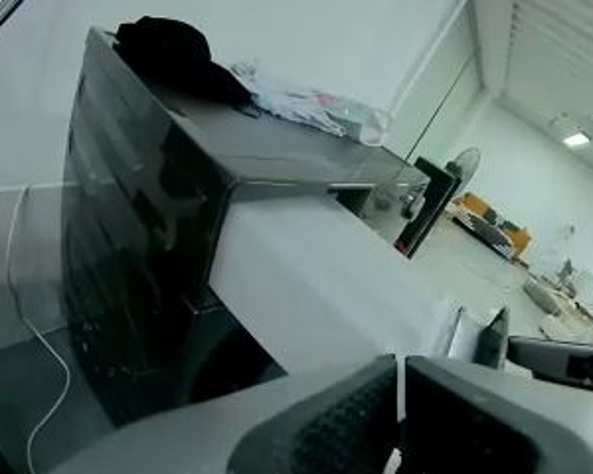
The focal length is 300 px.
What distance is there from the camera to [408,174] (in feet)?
1.793

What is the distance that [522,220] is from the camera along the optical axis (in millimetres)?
4256

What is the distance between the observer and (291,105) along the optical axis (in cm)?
49.6

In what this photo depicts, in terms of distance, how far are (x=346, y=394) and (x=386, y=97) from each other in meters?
2.129

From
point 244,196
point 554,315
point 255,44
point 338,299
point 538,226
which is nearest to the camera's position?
point 338,299

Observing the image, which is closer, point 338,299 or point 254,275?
point 338,299

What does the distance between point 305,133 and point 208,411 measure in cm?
42.7

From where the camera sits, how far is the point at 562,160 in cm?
368.8

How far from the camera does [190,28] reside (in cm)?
45.0

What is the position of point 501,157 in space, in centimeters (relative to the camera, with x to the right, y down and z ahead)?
(356.4, -142.6, 430.4)

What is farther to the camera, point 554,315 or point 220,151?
point 554,315

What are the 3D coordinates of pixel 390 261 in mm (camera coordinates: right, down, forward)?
(95, 27, 299)

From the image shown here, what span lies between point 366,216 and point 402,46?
5.526ft

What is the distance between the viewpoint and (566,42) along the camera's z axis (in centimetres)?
172.6

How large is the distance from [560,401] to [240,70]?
561 millimetres

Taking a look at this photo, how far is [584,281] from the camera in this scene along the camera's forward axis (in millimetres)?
3571

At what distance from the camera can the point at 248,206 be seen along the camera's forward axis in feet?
0.831

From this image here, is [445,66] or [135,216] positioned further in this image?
[445,66]

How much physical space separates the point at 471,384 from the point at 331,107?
23.97 inches

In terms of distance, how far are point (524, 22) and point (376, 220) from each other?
3.396 metres

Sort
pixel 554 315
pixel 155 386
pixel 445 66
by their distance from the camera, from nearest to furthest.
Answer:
pixel 155 386
pixel 445 66
pixel 554 315

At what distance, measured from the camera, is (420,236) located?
2501 millimetres

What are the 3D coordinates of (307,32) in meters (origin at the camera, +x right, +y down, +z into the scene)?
(-0.002, -0.794, 1.035)
